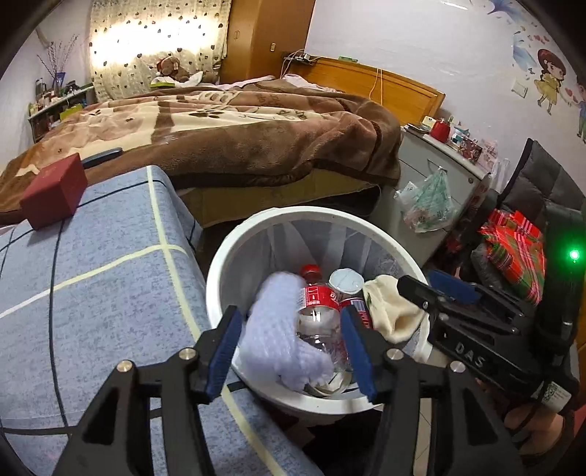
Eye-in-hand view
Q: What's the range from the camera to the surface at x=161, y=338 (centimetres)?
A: 14.9 centimeters
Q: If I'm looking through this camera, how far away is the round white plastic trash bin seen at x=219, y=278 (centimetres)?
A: 19.4 centimeters
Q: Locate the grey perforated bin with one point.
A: I'd need a view that shows the grey perforated bin, and this one doesn't.
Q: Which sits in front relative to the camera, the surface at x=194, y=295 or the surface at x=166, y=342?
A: The surface at x=166, y=342
